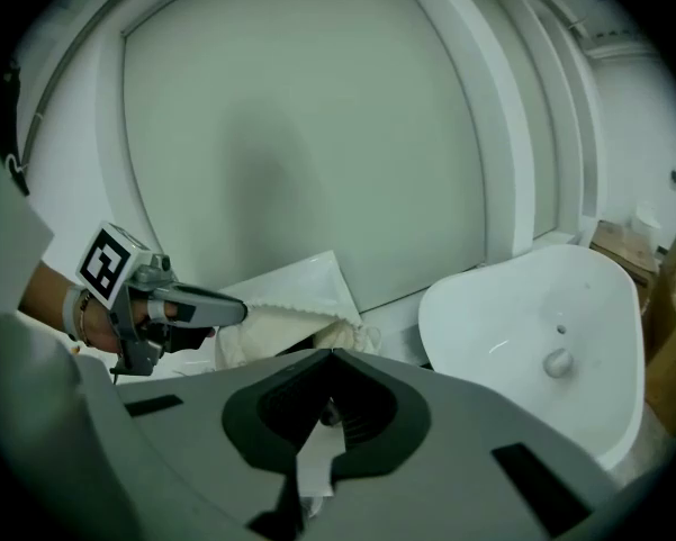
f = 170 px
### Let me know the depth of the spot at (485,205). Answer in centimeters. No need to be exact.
67

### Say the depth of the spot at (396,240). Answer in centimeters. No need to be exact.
69

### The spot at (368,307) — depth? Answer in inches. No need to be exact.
31

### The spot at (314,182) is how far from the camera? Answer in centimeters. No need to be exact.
57

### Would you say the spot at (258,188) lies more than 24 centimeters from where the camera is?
yep

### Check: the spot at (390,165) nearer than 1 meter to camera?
yep

